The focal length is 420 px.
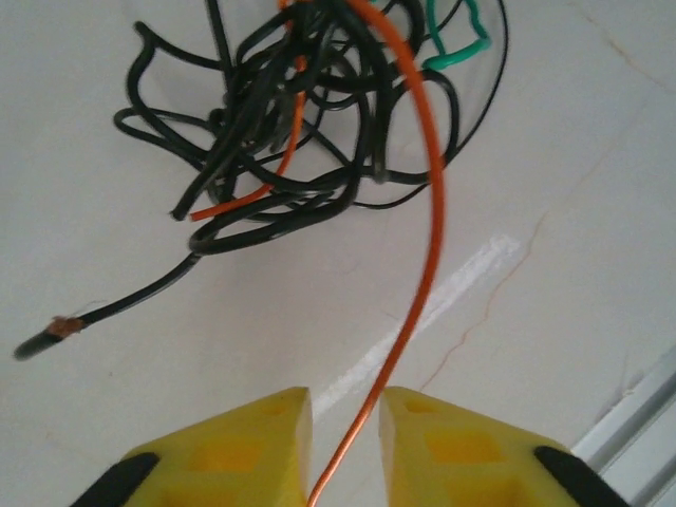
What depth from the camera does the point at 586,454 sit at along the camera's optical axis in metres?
0.177

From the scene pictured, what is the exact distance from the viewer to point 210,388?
5.88 inches

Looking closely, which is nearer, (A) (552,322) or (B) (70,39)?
(B) (70,39)

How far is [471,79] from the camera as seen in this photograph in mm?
162

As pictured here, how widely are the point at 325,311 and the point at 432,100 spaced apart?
91 millimetres

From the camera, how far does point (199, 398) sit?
0.488 feet

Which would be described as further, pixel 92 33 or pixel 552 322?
pixel 552 322

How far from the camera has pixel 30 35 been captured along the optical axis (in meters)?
0.135

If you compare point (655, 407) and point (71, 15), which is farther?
point (655, 407)

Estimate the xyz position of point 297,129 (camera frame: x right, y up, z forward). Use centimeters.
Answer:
(-1.4, 4.3, 14.3)

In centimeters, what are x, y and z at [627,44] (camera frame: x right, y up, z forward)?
(12.3, 8.8, 17.4)

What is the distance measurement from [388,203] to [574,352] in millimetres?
104

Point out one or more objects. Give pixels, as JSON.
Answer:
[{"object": "green strand", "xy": [456, 56]}]

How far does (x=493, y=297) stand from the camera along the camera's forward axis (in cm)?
16.8

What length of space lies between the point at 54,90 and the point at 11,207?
4.1 centimetres

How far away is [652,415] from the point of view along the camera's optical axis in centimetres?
18.1

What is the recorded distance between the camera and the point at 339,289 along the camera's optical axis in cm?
15.6
